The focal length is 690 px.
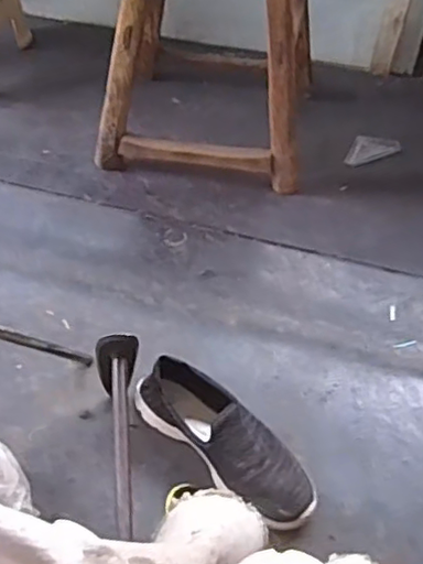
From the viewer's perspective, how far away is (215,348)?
98.2cm

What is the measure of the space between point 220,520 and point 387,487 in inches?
17.59

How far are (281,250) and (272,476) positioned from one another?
41.5 cm

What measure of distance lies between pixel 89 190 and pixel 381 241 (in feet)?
1.626

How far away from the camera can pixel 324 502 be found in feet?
2.853

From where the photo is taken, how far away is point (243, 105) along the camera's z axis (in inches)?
52.78

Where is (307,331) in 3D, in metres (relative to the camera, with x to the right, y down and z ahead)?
(0.140, 0.071, 1.037)

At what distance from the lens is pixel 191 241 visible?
3.681 ft

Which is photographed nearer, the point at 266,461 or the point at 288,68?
the point at 266,461

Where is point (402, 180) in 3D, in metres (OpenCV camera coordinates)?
(0.341, -0.186, 1.266)

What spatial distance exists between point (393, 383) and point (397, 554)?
0.771 ft

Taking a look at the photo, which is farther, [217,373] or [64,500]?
[217,373]

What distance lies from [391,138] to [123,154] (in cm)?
51.2

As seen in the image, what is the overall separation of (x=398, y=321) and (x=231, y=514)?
0.596 meters

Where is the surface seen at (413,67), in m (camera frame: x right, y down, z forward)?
(0.414, -0.444, 1.439)

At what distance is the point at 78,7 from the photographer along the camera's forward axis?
1467 mm

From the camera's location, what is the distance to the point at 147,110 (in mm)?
1326

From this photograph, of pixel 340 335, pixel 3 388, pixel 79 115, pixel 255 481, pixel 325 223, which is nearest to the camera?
pixel 255 481

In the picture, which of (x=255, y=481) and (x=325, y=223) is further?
(x=325, y=223)

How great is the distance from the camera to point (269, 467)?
834mm

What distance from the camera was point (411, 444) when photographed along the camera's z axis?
93.9 cm

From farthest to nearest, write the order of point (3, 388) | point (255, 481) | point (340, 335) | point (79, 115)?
point (79, 115) → point (340, 335) → point (3, 388) → point (255, 481)

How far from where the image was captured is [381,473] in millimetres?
913
